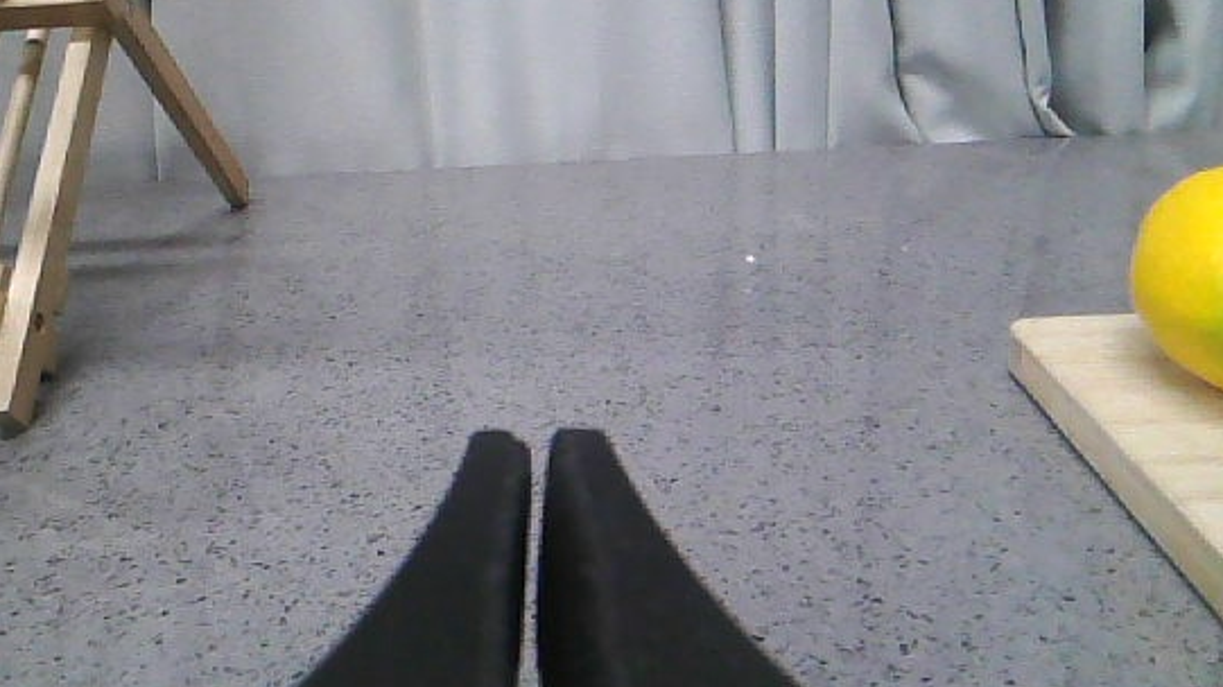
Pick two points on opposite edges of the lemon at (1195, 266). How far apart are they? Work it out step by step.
True size ≈ 6.0 cm
Edge pixels: (1195, 175), (1195, 376)
Size in pixels = 376 − 175 = 201 px
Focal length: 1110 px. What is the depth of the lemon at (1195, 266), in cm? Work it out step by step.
Depth = focal length × true size ÷ size in pixels = 1110 × 6.0 ÷ 201 = 33.1 cm
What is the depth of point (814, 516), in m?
0.317
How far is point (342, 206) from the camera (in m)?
0.656
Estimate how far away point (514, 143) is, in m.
0.732
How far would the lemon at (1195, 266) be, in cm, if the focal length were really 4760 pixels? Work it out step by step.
Depth = focal length × true size ÷ size in pixels = 4760 × 6.0 ÷ 201 = 142.1 cm
